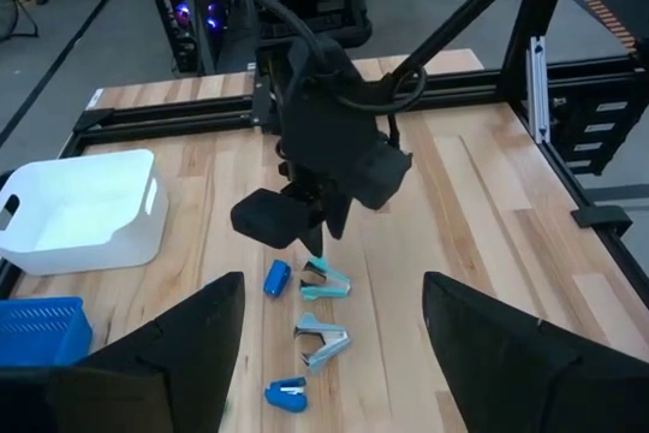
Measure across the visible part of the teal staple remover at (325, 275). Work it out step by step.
True span: about 4.1 cm
Edge pixels: (325, 260), (325, 296)
Apparent span = 296 - 260 = 36 px
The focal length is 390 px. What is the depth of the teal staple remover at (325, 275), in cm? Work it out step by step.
Depth = focal length * true span / apparent span = 390 * 4.1 / 36 = 44.4 cm
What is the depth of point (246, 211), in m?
0.325
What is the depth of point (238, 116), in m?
0.664
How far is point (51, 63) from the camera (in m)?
2.856
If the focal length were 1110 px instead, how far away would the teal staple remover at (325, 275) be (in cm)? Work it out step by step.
Depth = focal length * true span / apparent span = 1110 * 4.1 / 36 = 126.4 cm
